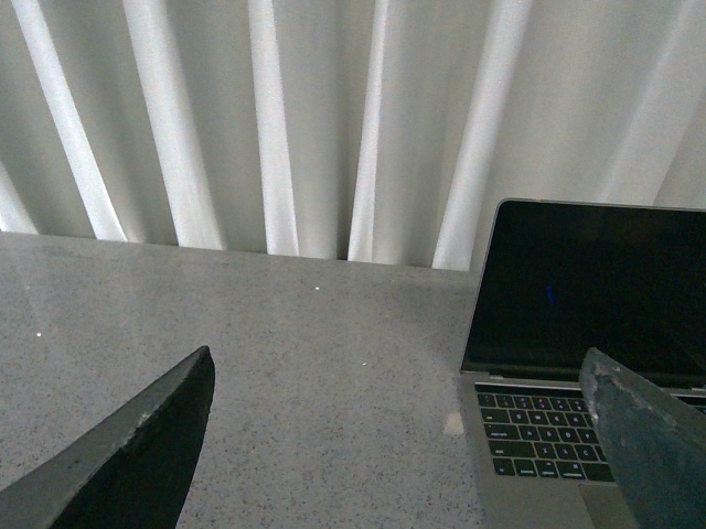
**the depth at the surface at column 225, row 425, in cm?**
41.5 cm

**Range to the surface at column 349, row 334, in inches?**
21.2 in

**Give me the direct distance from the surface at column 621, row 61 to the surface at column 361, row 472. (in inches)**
21.3 in

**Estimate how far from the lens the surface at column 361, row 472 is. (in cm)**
38.0 cm

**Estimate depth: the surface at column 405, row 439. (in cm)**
41.2 cm

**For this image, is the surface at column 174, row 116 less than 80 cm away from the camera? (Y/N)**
Y

